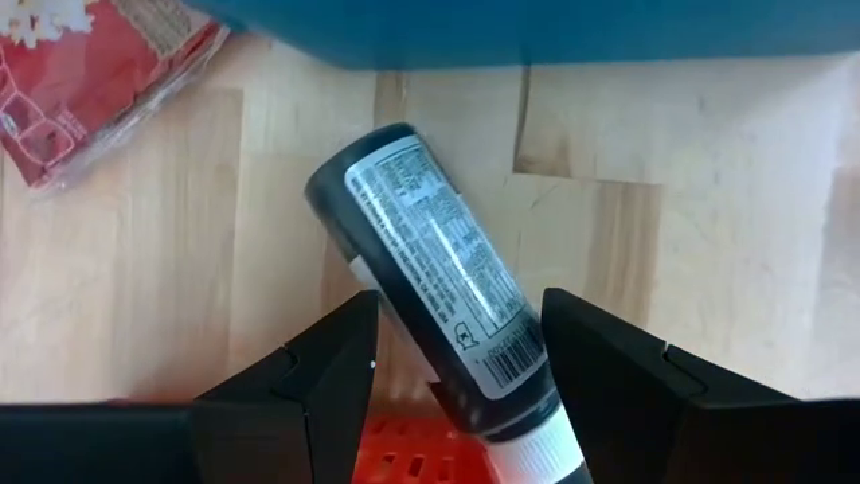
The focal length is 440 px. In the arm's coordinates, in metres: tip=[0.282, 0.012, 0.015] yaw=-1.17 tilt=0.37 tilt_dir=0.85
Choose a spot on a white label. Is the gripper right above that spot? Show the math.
White label: at (430, 274)
Going straight down, the gripper lands at: (470, 311)
Error right in the picture ≈ -0.007 m
Error up in the picture ≈ 0.011 m
Picture right, in the arm's axes = (cos(yaw), sin(yaw)) = (cos(-1.17), sin(-1.17)) = (0.390, -0.921)
Picture up, in the arm's axes = (-sin(yaw), cos(yaw)) = (0.921, 0.390)
Move = error right · picture right + error up · picture up = -0.007 · (0.390, -0.921) + 0.011 · (0.921, 0.390) = (0.007, 0.011) m
Target = tip + move = (0.282, 0.012) + (0.007, 0.011) = (0.289, 0.023) m
Distance to move = √(0.007² + 0.011²) = 0.013 m
Lined up (within 0.02 m)? 0.013 < 0.02, so yes
